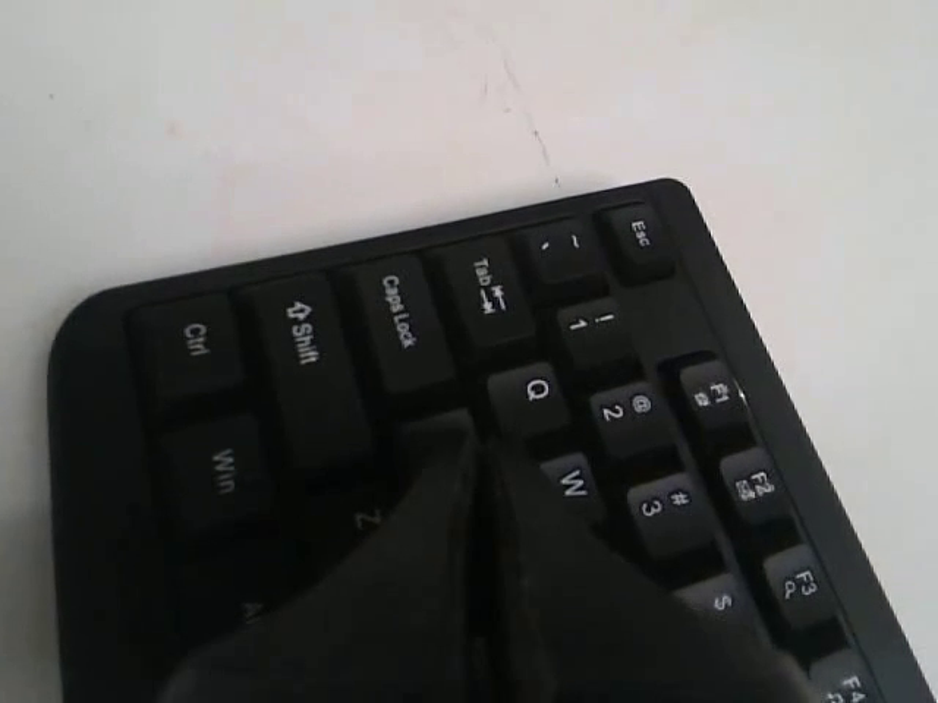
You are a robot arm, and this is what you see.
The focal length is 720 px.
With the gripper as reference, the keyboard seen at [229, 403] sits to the left.
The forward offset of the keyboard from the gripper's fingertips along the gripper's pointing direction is 17 mm.
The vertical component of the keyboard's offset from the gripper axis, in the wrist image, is 14 mm up.
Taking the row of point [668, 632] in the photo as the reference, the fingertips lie above it.
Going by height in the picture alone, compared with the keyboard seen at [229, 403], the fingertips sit lower.
